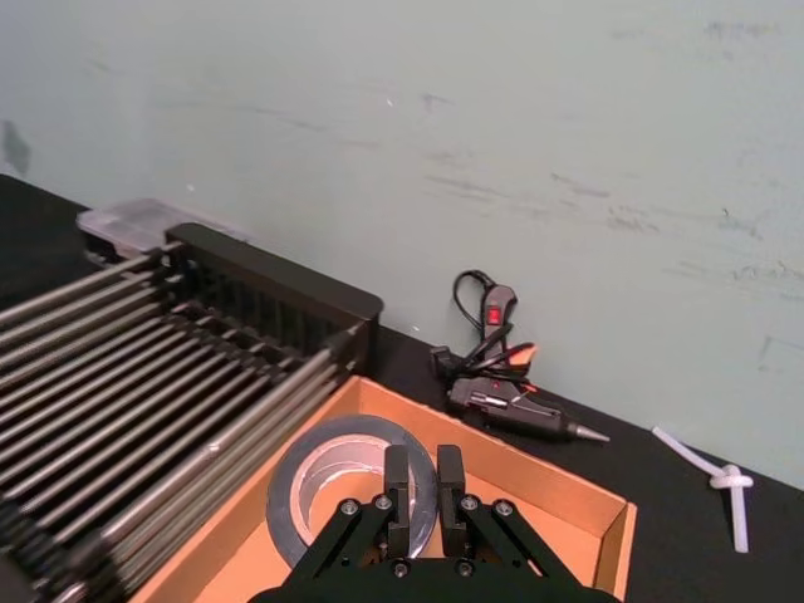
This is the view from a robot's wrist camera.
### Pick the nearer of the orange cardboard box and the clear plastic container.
the orange cardboard box

